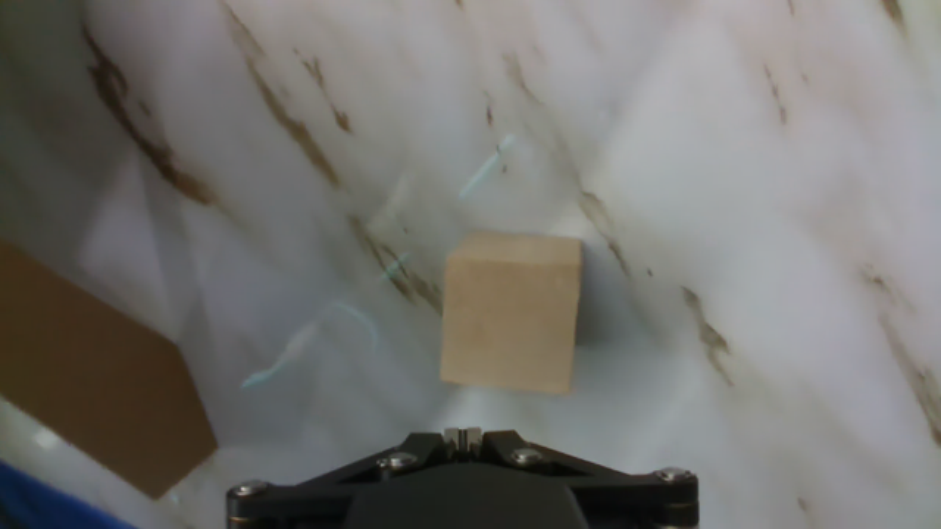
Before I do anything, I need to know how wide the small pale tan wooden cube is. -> 5.7 cm
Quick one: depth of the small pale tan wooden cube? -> 28.4 cm
